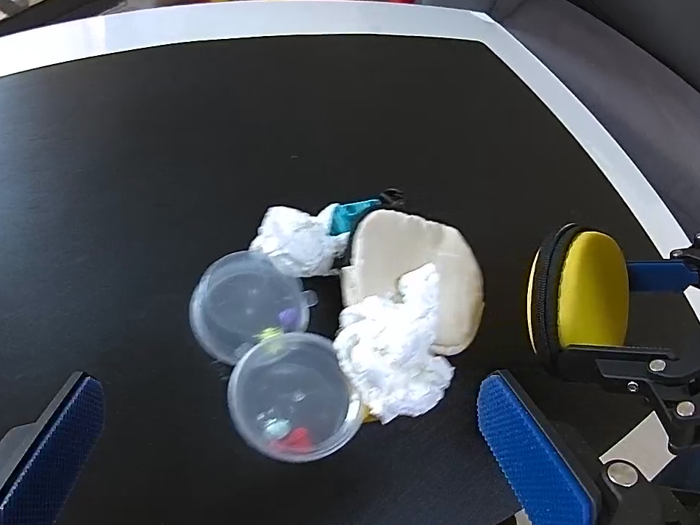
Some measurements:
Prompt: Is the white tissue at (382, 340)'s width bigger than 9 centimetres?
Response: no

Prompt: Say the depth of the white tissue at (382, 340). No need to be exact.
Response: approx. 19 centimetres

